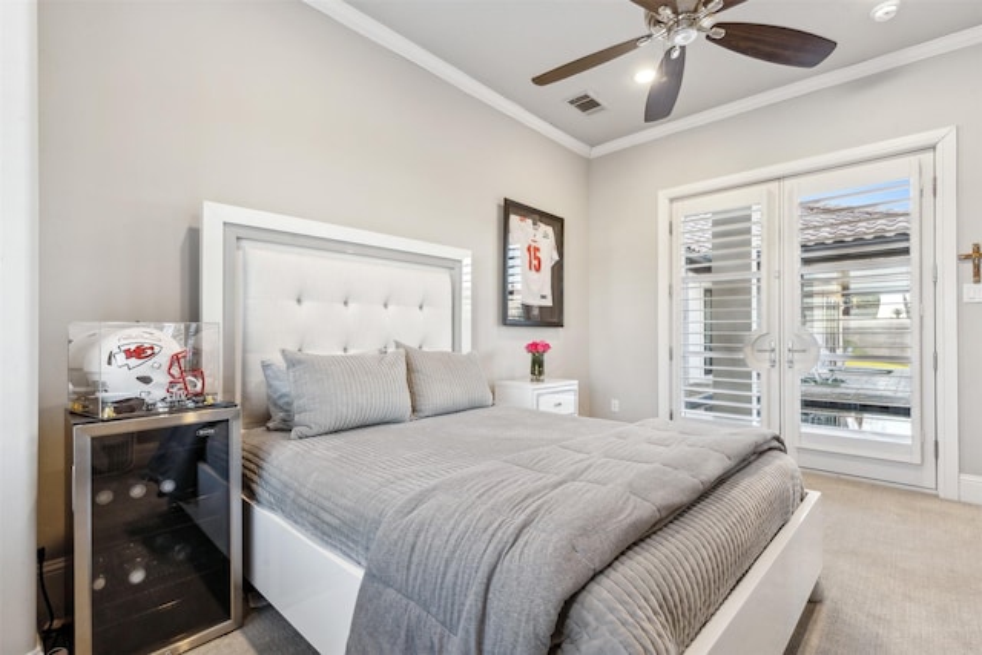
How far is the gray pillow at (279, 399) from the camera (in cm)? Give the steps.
Endpoints: (273, 360), (280, 430)
True size ≈ 30.4 cm
Apparent size = √((280 − 273)² + (430 − 360)²) = 70 px
Focal length ≈ 460 px
Distance = focal length × true size / apparent size = 460 × 30.4 / 70 = 199.8 cm
